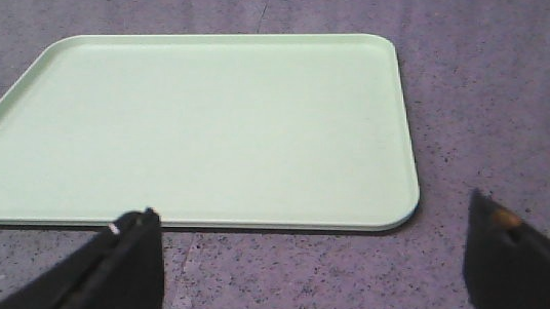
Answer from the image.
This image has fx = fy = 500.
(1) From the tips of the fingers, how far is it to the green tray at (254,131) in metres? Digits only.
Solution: 0.327
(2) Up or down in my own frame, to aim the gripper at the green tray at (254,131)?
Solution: down
